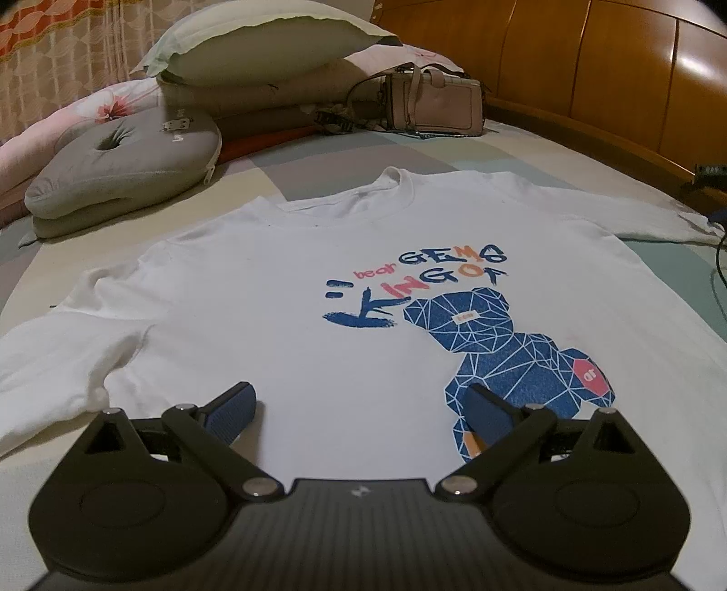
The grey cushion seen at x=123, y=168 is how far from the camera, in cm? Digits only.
31.1

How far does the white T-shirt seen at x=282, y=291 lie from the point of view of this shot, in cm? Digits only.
21.5

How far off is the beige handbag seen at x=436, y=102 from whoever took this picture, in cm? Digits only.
58.3

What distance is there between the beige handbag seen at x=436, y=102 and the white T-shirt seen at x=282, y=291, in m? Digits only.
0.582

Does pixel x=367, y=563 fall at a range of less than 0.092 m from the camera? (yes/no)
yes

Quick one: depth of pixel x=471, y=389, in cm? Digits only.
13.4

